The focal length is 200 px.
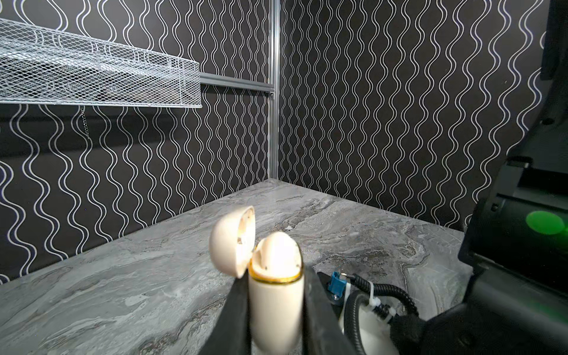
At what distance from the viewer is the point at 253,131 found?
0.890m

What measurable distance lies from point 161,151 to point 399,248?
0.698 metres

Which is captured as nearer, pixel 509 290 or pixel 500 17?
pixel 509 290

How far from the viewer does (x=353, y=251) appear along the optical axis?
47.8 centimetres

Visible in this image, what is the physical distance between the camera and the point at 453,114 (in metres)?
0.555

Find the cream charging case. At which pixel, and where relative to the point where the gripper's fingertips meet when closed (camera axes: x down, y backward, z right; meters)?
[275,310], offset (-0.005, 0.026, 0.000)

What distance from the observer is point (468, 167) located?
0.561m

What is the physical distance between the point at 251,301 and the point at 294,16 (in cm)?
96.2

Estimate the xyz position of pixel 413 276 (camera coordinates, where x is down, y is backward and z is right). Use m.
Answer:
(0.211, -0.405, 0.275)

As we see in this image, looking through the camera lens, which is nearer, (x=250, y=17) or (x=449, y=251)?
(x=449, y=251)

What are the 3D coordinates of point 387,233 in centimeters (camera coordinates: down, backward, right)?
(17.4, -54.8, 29.8)

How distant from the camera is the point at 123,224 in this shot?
544 millimetres

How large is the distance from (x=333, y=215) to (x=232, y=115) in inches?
20.27

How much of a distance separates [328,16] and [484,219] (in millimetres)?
783

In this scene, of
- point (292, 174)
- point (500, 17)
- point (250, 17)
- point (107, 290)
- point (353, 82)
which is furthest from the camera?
point (292, 174)

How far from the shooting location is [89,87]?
1.158 ft

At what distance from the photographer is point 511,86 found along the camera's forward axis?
480mm

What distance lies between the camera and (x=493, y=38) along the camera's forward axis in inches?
18.96
